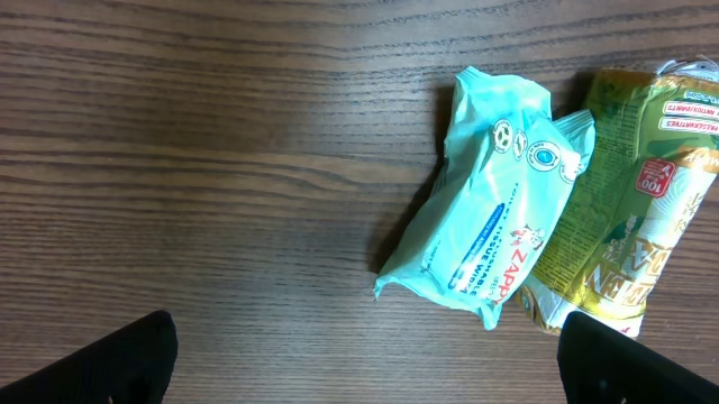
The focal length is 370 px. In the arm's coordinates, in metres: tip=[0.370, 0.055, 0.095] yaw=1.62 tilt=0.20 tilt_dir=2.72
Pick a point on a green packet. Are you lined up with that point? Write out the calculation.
Green packet: at (645, 183)
Where the gripper would land: (341, 212)
Offset right in the picture ≈ 0.128 m
Offset up in the picture ≈ 0.026 m
Picture right, in the arm's axes = (cos(yaw), sin(yaw)) = (cos(1.62), sin(1.62)) = (-0.049, 0.999)
Picture up, in the arm's axes = (-sin(yaw), cos(yaw)) = (-0.999, -0.049)
Move = offset right × picture right + offset up × picture up = 0.128 × (-0.049, 0.999) + 0.026 × (-0.999, -0.049) = (-0.032, 0.127) m
Target = tip + move = (0.370, 0.055) + (-0.032, 0.127) = (0.338, 0.182) m
Length of the move = √((-0.032)² + 0.127²) = 0.131 m
Lined up (within 0.02 m)? 0.131 ≥ 0.02, so no
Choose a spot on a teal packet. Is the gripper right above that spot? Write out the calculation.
Teal packet: at (518, 155)
Where the gripper would land: (341, 212)
Offset right in the picture ≈ 0.077 m
Offset up in the picture ≈ 0.036 m
Picture right, in the arm's axes = (cos(yaw), sin(yaw)) = (cos(1.62), sin(1.62)) = (-0.049, 0.999)
Picture up, in the arm's axes = (-sin(yaw), cos(yaw)) = (-0.999, -0.049)
Move = offset right × picture right + offset up × picture up = 0.077 × (-0.049, 0.999) + 0.036 × (-0.999, -0.049) = (-0.040, 0.075) m
Target = tip + move = (0.370, 0.055) + (-0.040, 0.075) = (0.330, 0.130) m
Length of the move = √((-0.040)² + 0.075²) = 0.085 m
Lined up (within 0.02 m)? 0.085 ≥ 0.02, so no
